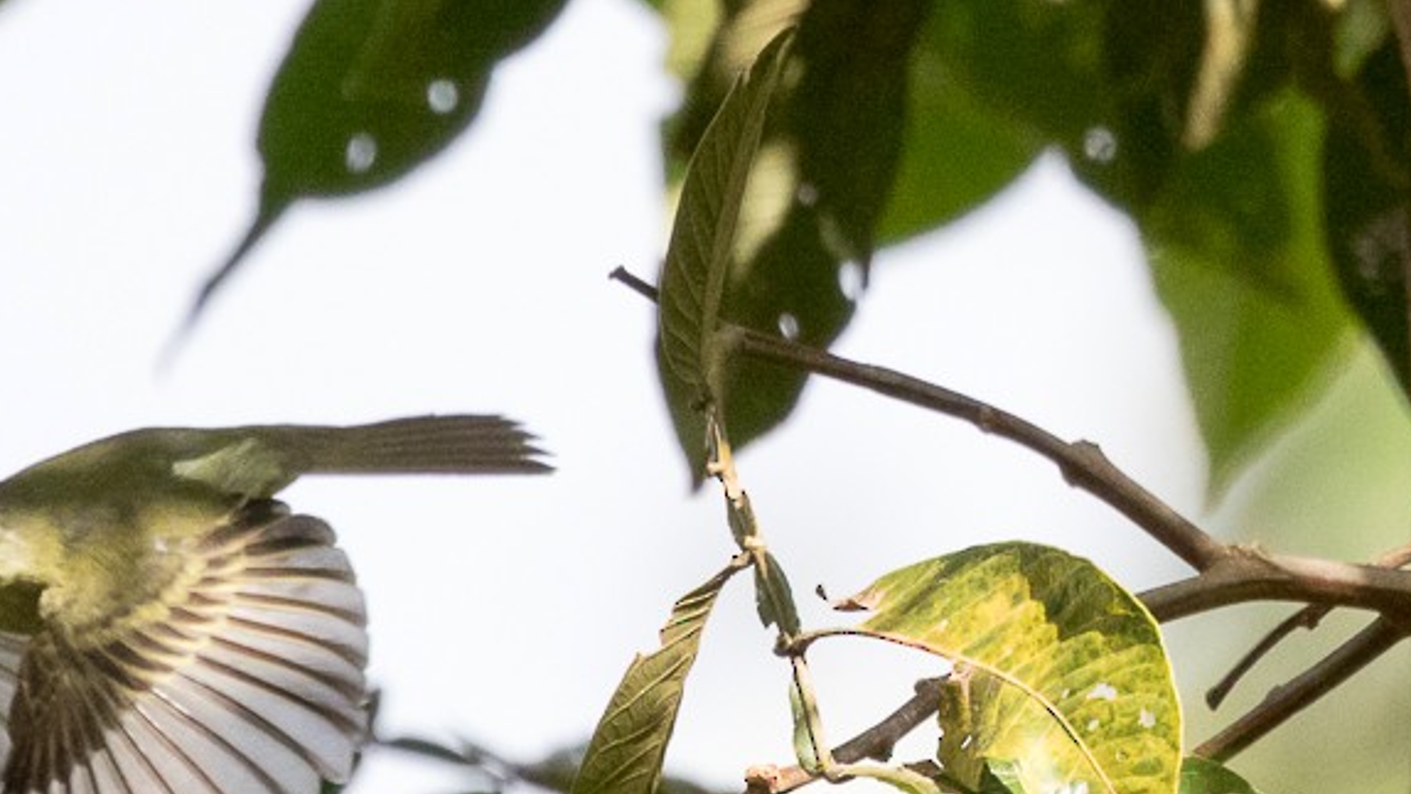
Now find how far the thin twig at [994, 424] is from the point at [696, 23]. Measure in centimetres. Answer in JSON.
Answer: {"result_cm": 26}
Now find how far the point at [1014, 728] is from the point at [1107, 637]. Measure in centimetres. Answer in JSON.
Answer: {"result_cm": 2}
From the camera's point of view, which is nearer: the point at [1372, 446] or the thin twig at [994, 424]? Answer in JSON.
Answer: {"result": "thin twig at [994, 424]"}
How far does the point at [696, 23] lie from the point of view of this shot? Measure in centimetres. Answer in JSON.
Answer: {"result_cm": 83}
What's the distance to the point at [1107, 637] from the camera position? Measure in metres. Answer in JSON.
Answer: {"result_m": 0.55}
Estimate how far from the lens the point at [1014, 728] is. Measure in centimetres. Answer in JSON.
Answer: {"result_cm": 56}
